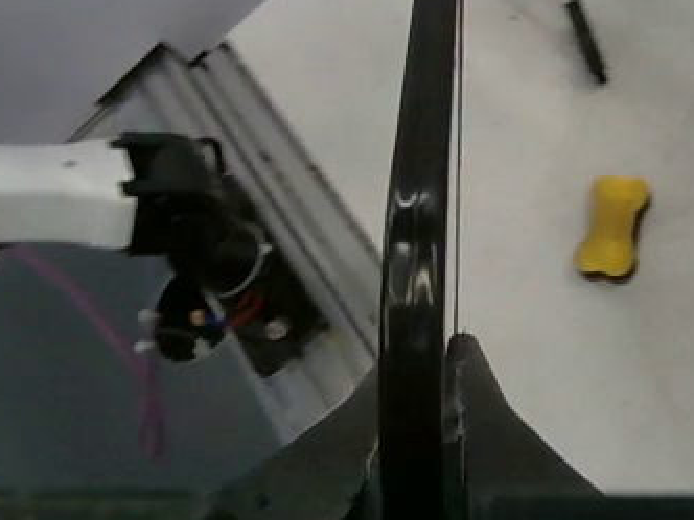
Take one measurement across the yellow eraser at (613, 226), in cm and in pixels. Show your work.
Physical span ≈ 7.2 cm
Edges: (602, 277), (624, 177)
Span in pixels = √((624 - 602)² + (277 - 177)²) = 102 px
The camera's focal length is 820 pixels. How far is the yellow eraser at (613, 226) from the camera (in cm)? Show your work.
Depth = focal length · physical span / span in pixels = 820 · 7.2 / 102 = 57.9 cm
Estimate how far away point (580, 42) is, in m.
0.61
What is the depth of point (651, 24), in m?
0.63
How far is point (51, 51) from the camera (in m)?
0.80
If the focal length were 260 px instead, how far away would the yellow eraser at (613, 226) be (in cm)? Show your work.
Depth = focal length · physical span / span in pixels = 260 · 7.2 / 102 = 18.4 cm
